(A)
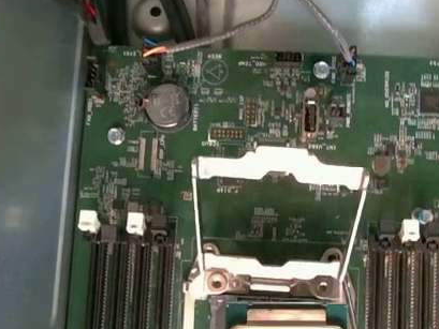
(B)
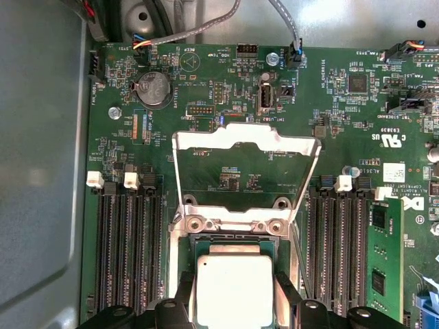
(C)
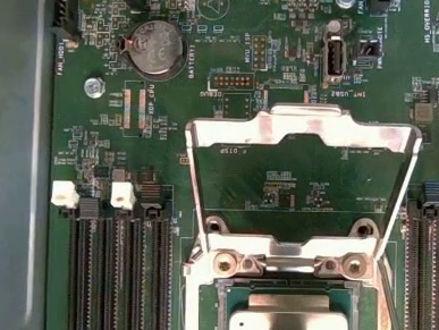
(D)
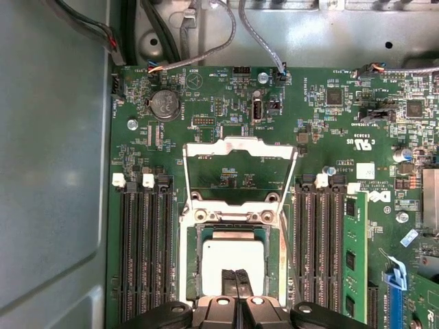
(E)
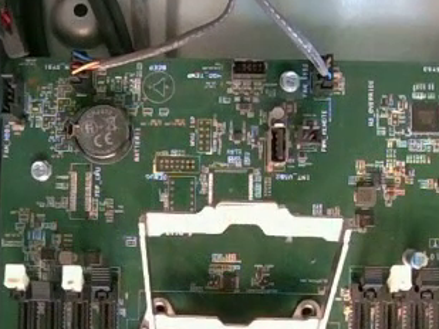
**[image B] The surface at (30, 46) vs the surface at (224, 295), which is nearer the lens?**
The surface at (30, 46)

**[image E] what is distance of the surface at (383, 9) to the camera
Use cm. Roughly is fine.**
Approx. 24 cm

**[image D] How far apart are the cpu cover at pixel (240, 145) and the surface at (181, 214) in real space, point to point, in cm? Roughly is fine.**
Approx. 8 cm

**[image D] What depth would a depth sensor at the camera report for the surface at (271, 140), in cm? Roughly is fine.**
Approx. 20 cm

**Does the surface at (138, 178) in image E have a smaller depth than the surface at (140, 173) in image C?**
No

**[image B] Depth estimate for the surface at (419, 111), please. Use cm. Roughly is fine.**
Approx. 16 cm

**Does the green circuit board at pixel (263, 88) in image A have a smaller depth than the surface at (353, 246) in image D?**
No

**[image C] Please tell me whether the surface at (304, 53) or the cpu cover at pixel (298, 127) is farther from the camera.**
The surface at (304, 53)

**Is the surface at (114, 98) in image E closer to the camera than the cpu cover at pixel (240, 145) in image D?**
No

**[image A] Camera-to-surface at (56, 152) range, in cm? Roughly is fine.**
Approx. 19 cm

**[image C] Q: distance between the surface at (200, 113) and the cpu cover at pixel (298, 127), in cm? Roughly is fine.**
Approx. 6 cm

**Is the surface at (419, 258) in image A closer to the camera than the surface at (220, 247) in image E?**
Yes

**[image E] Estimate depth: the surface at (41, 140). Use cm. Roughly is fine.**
Approx. 22 cm

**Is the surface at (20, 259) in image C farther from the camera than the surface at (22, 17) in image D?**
Yes

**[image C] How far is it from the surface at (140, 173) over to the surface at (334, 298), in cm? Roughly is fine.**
Approx. 8 cm

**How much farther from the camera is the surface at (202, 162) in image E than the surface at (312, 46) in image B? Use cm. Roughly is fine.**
4 cm

